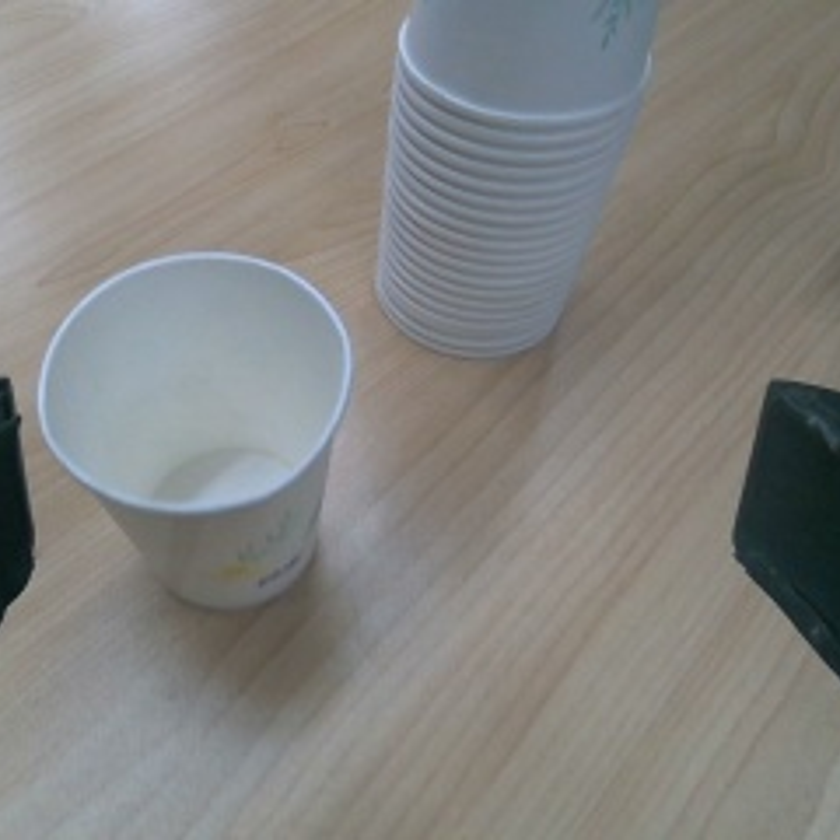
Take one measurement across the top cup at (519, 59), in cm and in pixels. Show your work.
Real size ≈ 6.1 cm
Opposite edges: (411, 59), (645, 59)
Size in the image = 645 − 411 = 234 px
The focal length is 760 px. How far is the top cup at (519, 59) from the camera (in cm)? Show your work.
Depth = focal length × real size / size in the image = 760 × 6.1 / 234 = 19.8 cm
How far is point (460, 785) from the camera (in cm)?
19.4
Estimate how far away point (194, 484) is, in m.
0.24
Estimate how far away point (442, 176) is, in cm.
21.9
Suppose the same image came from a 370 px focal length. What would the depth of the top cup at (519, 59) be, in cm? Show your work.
Depth = focal length × real size / size in the image = 370 × 6.1 / 234 = 9.6 cm
